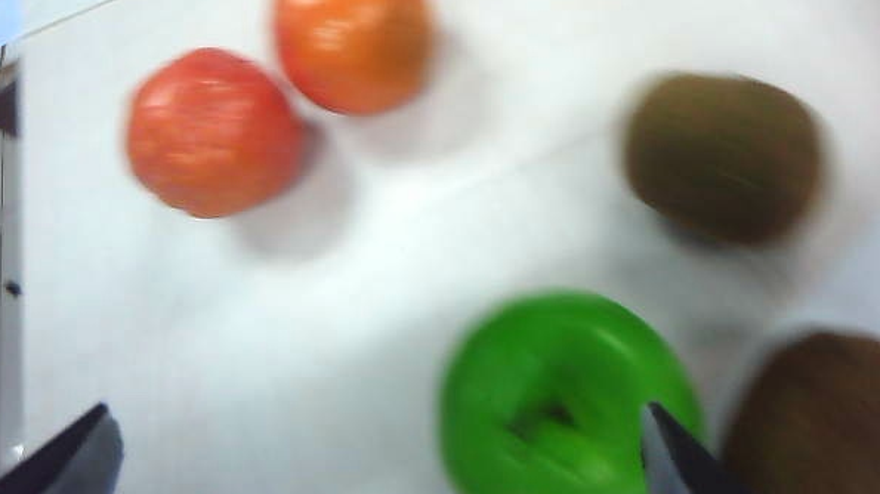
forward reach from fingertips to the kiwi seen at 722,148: 5.2 in
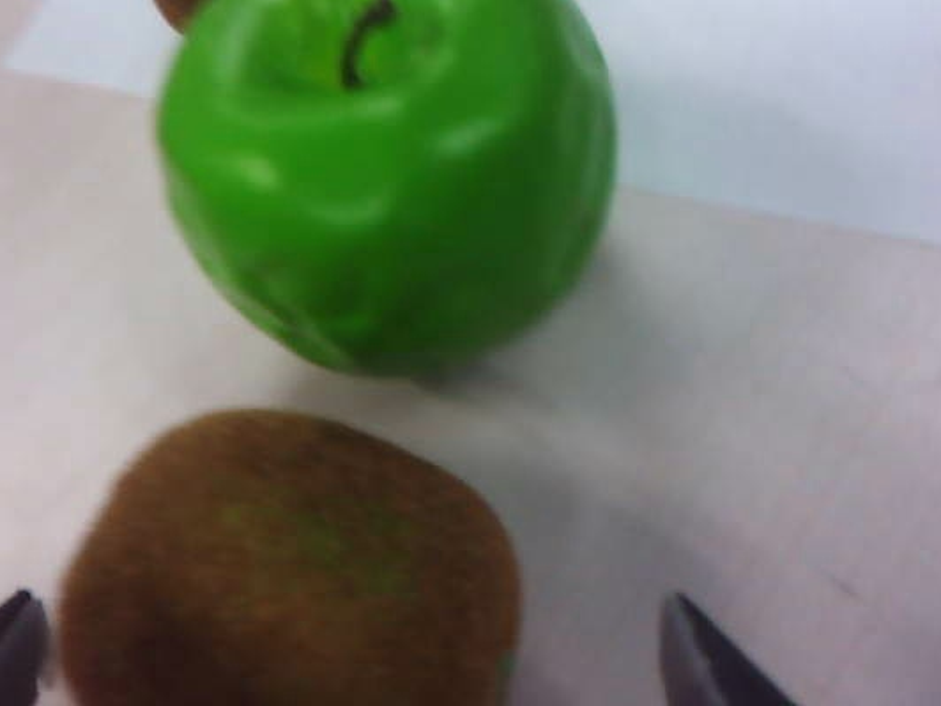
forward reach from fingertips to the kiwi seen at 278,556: 0.5 in
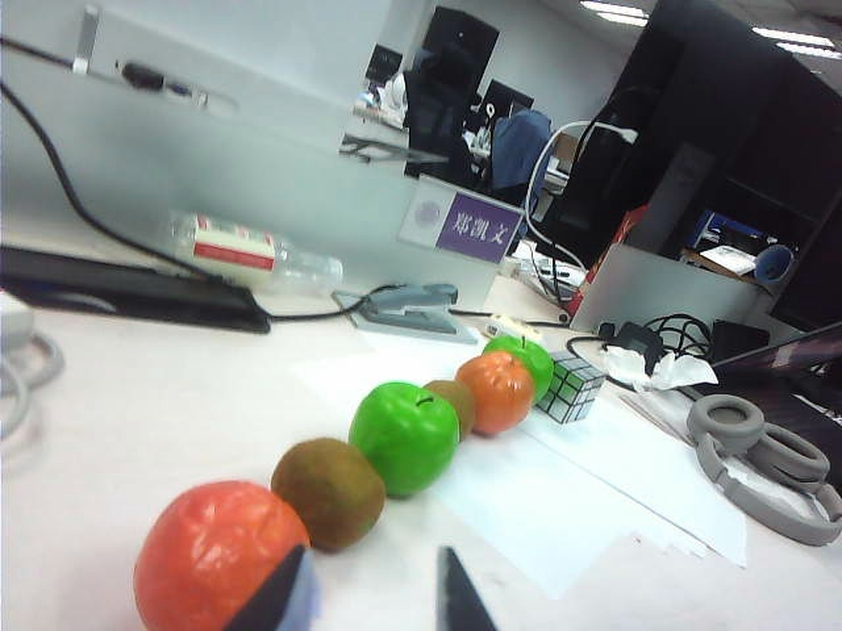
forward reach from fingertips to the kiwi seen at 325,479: 7.8 in
